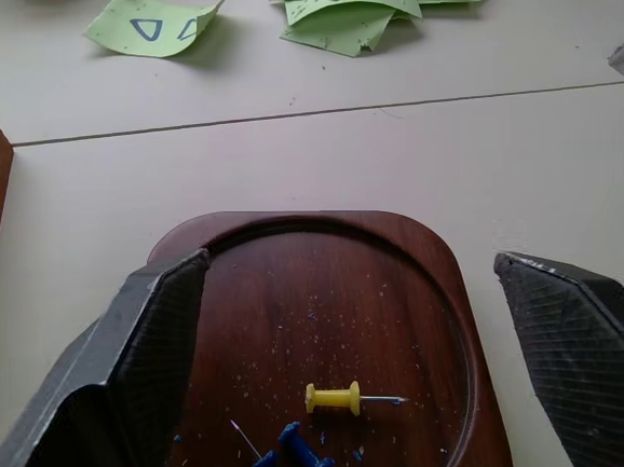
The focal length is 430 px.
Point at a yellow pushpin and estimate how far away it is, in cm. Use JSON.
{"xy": [335, 396], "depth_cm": 11.1}
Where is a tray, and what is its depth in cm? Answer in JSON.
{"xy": [432, 258], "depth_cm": 13.5}
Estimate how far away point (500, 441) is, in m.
0.108
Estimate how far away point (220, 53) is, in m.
0.227
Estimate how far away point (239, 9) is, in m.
0.257
